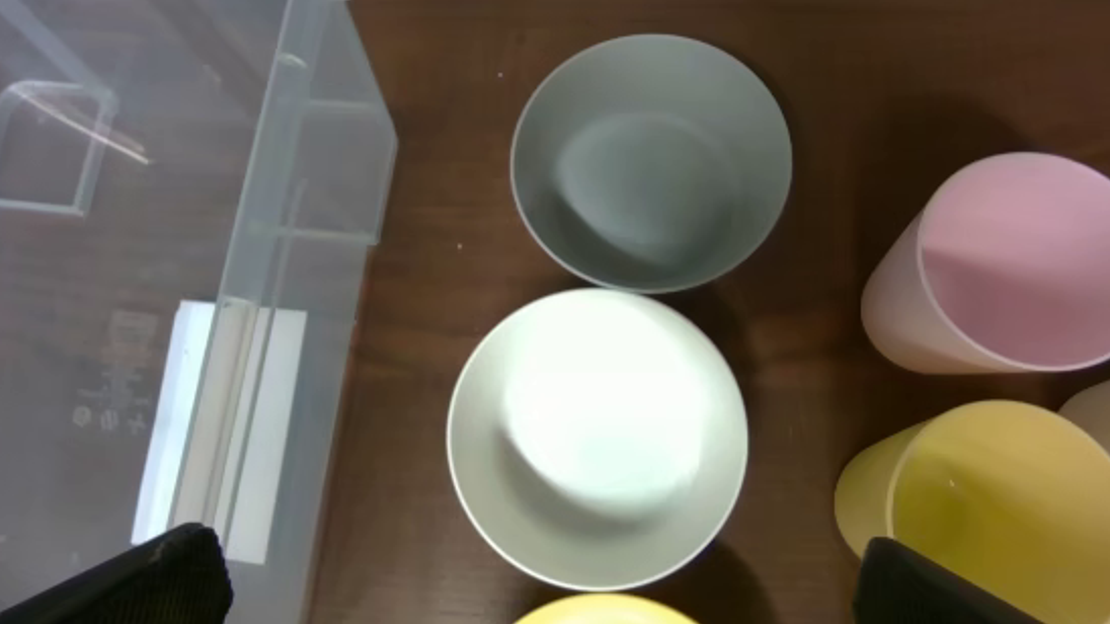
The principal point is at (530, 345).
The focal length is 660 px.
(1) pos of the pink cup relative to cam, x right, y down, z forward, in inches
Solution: (8.0, -1.1, 10.7)
